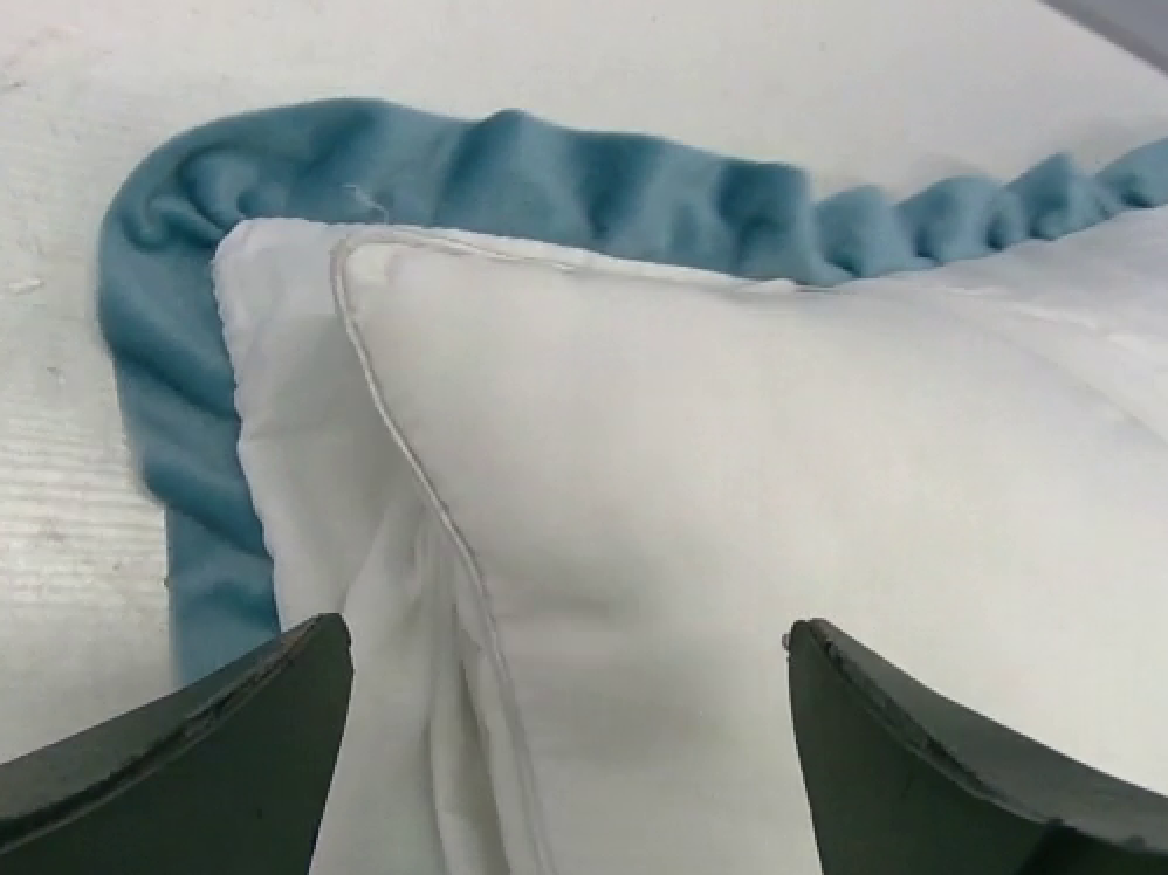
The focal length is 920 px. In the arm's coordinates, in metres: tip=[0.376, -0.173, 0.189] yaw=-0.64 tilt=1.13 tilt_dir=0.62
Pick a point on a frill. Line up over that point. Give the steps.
Frill: at (562, 181)
Where the gripper would land: (300, 651)
Gap right in the image ≈ 0.082 m
Gap up in the image ≈ 0.177 m
Image right, in the arm's axes = (cos(yaw), sin(yaw)) = (cos(-0.64), sin(-0.64)) = (0.802, -0.597)
Image up, in the arm's axes = (-sin(yaw), cos(yaw)) = (0.597, 0.802)
Move = gap right · image right + gap up · image up = 0.082 · (0.802, -0.597) + 0.177 · (0.597, 0.802) = (0.171, 0.093) m
New position = tip + move = (0.376, -0.173) + (0.171, 0.093) = (0.547, -0.080) m
Distance to move = √(0.171² + 0.093²) = 0.195 m
Lined up to begin with (within 0.02 m)? 0.195 ≥ 0.02, so no
